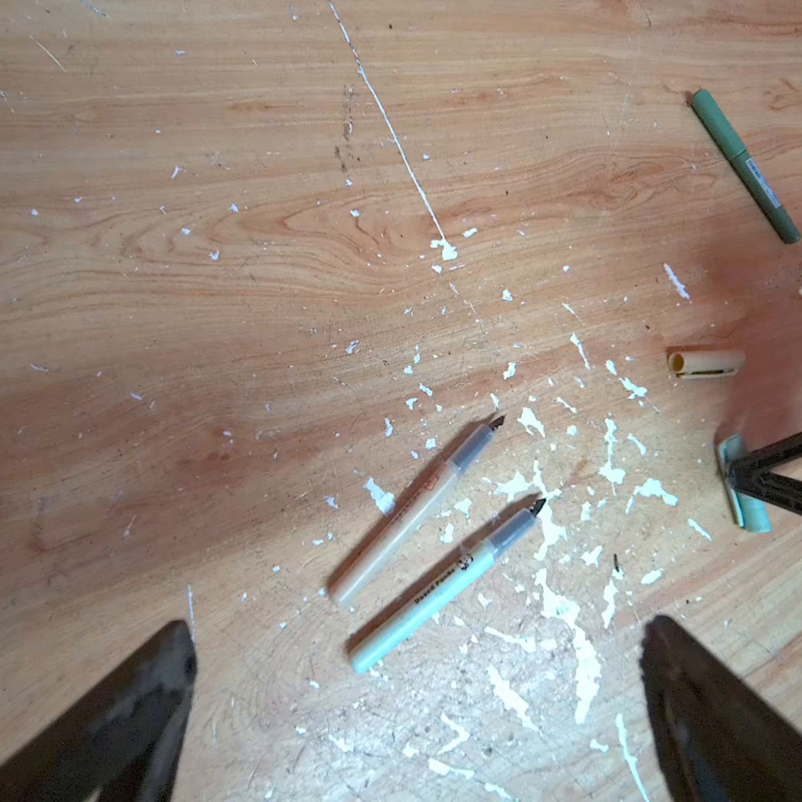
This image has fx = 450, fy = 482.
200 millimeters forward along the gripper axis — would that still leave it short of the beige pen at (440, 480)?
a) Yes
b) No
b
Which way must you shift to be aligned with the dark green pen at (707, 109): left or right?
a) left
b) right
b
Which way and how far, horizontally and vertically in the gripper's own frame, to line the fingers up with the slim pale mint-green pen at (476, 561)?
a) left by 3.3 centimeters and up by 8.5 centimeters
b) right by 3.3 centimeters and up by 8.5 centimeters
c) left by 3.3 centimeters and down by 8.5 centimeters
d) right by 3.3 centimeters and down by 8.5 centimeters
d
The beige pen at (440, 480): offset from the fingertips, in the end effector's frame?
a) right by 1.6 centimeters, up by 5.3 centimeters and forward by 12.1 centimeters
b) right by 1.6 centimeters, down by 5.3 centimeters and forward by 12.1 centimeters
b
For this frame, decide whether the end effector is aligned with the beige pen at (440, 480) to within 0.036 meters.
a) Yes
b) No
b
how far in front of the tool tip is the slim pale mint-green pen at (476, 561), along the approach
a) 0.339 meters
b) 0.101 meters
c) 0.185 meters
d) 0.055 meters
b
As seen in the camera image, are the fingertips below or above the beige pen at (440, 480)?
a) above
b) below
b
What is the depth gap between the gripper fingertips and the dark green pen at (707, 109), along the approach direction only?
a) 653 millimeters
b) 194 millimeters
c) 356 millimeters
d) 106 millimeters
c
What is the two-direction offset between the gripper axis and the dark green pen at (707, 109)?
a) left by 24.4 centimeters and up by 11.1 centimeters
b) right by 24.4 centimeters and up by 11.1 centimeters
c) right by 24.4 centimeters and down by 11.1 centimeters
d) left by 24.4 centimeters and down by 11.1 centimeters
b
